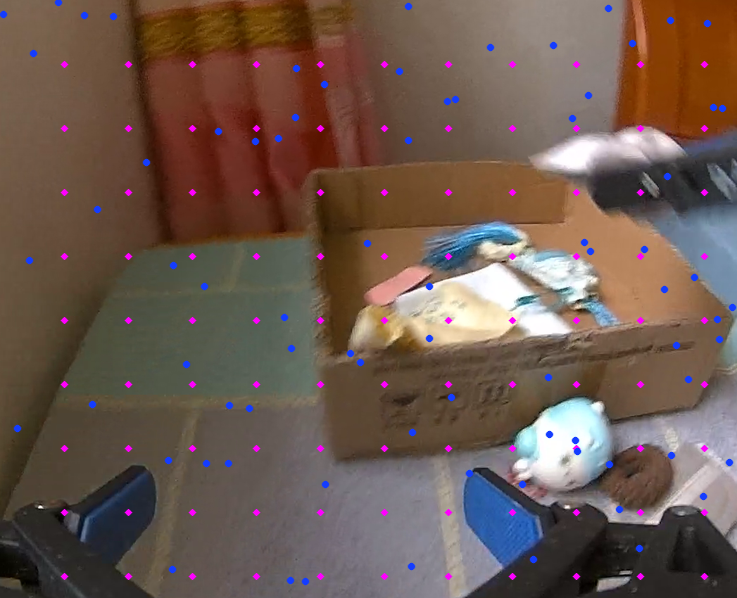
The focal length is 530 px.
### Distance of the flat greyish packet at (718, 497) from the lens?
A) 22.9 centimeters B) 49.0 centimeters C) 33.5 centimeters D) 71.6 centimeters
A)

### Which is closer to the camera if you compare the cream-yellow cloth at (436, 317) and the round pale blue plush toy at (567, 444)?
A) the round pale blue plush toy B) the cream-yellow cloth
A)

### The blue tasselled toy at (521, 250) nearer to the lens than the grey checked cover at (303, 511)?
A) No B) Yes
A)

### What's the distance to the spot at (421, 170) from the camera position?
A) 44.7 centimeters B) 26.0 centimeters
A)

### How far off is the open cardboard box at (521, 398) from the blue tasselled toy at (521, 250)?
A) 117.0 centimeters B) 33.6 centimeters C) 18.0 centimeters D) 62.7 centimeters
C)

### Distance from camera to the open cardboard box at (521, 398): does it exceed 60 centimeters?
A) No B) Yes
A)

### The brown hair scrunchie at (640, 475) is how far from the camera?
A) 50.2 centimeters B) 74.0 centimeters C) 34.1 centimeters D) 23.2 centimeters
D)

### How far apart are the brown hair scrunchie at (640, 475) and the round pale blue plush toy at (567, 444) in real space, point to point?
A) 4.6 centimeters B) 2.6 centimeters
A)

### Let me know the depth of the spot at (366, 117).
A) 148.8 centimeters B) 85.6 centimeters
B)

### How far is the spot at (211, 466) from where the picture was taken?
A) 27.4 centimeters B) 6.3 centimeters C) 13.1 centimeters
A)

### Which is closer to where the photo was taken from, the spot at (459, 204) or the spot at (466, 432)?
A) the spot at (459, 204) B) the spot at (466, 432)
B)

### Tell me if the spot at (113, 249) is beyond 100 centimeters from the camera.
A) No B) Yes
A)

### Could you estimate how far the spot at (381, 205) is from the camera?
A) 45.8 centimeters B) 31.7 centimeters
A)

